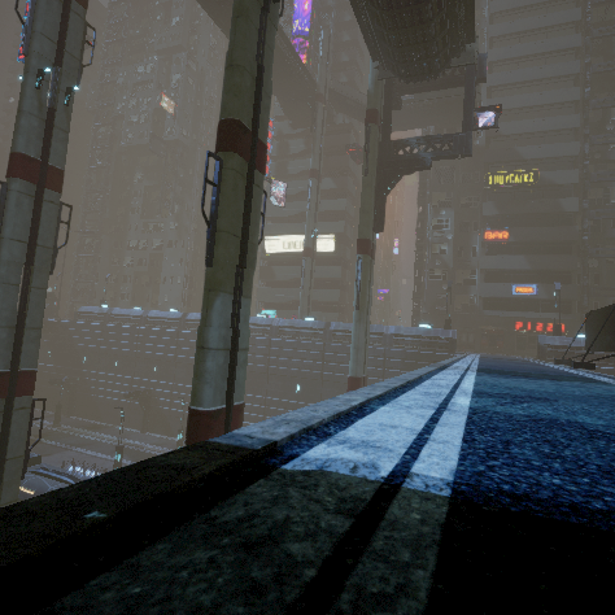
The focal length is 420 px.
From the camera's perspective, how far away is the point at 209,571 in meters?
0.98

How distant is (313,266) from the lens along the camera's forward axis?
46.9 meters

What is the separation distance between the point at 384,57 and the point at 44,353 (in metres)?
55.8

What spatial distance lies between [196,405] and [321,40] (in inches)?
1928

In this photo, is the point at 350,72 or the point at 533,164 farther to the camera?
the point at 350,72

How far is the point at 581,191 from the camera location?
43.2m

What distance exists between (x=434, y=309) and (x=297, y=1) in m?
47.9

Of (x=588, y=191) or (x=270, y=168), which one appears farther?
(x=270, y=168)

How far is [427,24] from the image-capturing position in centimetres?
1950

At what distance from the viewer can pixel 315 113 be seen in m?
46.5

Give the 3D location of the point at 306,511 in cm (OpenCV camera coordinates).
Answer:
(0, 65, 134)

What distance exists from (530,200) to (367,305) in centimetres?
2752

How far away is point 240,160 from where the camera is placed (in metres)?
13.2

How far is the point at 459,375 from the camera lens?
26.3 feet

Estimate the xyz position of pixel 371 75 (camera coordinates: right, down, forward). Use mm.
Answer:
(4417, -15960, 28026)

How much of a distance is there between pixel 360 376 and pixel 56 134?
68.1 ft

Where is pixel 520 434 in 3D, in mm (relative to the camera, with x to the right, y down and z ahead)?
(1449, 854, 2855)

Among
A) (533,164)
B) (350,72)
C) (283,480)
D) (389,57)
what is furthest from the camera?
(350,72)

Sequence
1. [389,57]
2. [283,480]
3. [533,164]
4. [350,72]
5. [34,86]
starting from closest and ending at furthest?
[283,480], [34,86], [389,57], [533,164], [350,72]

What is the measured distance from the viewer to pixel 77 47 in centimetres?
1892

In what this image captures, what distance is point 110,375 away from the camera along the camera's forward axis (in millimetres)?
51283

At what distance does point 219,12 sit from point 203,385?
3854 cm

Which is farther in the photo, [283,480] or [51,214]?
[51,214]
